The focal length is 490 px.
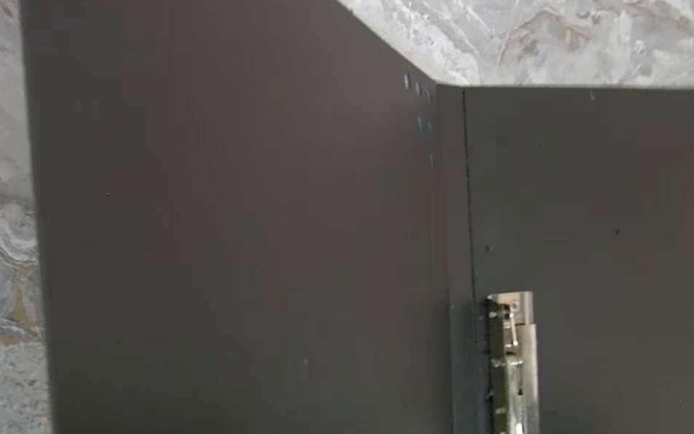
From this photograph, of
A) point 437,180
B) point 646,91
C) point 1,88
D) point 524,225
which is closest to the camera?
point 1,88

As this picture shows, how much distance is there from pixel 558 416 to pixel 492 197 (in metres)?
0.12

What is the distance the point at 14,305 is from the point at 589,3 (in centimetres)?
34.6

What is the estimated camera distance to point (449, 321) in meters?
0.28

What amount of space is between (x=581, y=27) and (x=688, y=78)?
3.36 inches

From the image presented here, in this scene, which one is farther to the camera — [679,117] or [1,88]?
[679,117]

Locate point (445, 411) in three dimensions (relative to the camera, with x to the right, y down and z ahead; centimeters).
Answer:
(4.9, 9.6, 27.1)

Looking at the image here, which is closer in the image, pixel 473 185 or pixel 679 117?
pixel 473 185

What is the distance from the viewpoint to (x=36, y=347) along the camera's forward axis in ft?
0.57

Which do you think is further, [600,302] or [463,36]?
[600,302]

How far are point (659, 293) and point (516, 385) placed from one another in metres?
0.12

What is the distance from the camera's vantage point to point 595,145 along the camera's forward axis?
341 millimetres

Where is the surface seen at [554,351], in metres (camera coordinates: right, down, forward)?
(0.110, 0.073, 0.312)

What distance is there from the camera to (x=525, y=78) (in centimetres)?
32.1

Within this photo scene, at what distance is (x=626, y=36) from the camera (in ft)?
1.19

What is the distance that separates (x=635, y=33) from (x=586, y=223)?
11.1 cm

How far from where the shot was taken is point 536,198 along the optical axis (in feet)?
1.03

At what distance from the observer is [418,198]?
265 millimetres

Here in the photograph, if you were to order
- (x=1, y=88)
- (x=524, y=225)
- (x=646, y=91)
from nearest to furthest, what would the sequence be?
(x=1, y=88) < (x=524, y=225) < (x=646, y=91)

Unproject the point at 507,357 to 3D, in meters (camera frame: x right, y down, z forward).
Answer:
(0.079, 0.071, 0.285)

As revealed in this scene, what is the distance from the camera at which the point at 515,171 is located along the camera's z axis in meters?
0.31

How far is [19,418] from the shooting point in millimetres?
167

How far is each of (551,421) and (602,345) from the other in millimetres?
53
